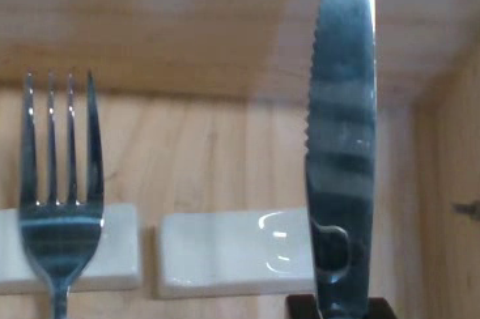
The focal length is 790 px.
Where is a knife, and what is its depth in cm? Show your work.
Location: (342, 149)
Edge pixels: (308, 140), (375, 141)
Span in the image = sqrt((375 - 308)**2 + (141 - 140)**2) = 67 px
Physical span ~ 1.4 cm
Distance from the camera = focal length * physical span / span in the image = 790 * 1.4 / 67 = 16.5 cm
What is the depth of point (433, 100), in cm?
35.7
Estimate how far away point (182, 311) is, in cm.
32.5
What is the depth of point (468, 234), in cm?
30.9
